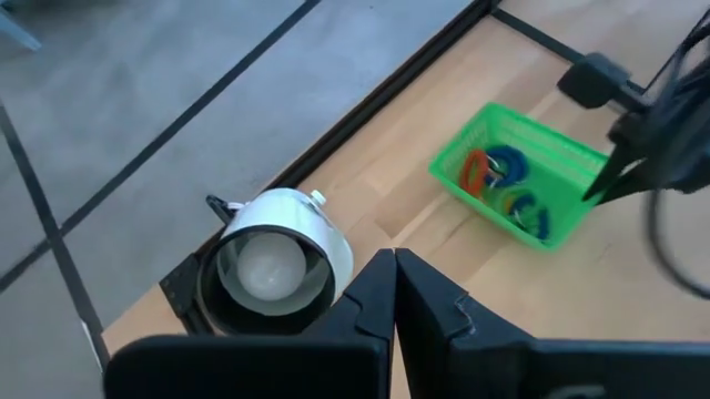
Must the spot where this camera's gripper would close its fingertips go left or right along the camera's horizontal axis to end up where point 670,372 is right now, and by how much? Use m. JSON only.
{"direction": "right", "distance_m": 0.020}

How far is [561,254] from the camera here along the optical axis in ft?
1.261

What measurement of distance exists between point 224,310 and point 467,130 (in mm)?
308

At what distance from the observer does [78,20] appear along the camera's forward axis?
2.276 meters

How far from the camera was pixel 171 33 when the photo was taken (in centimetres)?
199.9

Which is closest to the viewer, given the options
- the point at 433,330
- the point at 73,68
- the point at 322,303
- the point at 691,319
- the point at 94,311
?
the point at 433,330

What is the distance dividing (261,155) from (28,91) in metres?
1.762

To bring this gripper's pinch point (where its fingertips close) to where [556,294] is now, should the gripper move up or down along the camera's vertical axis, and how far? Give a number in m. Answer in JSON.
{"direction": "down", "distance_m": 0.077}

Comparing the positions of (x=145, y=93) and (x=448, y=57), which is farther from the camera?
(x=145, y=93)

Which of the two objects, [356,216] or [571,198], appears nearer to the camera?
[571,198]

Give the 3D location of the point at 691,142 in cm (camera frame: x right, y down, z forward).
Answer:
(21.1, -3.9, 22.5)

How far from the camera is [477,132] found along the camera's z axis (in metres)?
0.409

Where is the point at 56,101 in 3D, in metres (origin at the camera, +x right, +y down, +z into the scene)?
(-1.757, -0.591, 2.063)

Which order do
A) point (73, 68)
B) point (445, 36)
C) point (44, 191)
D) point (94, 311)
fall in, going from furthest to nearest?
point (73, 68) > point (44, 191) > point (94, 311) > point (445, 36)

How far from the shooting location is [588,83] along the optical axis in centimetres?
28.1

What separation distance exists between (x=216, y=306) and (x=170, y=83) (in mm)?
1933

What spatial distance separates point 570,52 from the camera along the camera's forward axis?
0.458 m

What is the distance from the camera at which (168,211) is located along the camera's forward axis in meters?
1.588

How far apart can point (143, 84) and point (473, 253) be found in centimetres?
210.2

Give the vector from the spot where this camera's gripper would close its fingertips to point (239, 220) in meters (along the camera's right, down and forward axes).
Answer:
(-0.110, -0.005, 0.190)

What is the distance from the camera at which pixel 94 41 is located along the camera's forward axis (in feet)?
7.075

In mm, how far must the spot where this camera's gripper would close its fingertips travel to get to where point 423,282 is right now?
30

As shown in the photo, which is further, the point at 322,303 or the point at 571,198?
the point at 571,198

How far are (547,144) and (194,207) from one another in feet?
4.884

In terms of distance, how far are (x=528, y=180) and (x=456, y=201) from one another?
0.273 ft

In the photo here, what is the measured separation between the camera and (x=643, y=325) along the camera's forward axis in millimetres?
345

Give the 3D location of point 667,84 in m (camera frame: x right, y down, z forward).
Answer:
(0.237, -0.091, 0.273)
